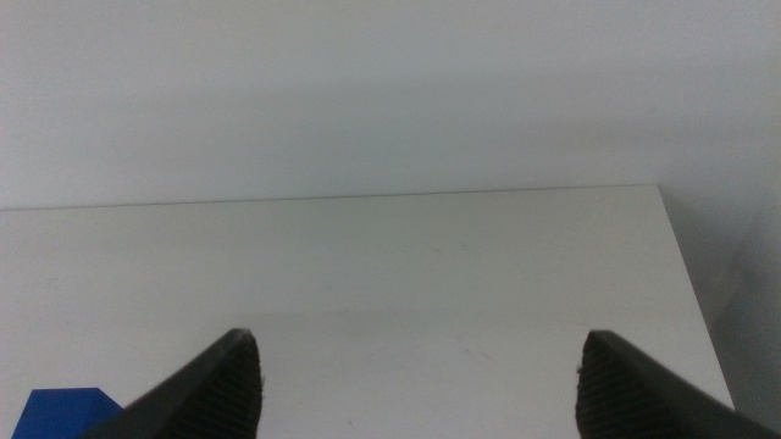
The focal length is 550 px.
The in-plane displacement between the gripper axis and the blue cube at (60, 412) amounts to 23.8 centimetres to the left and 18.9 centimetres down.
The blue cube at (60, 412) sits 39.1 centimetres from the camera.
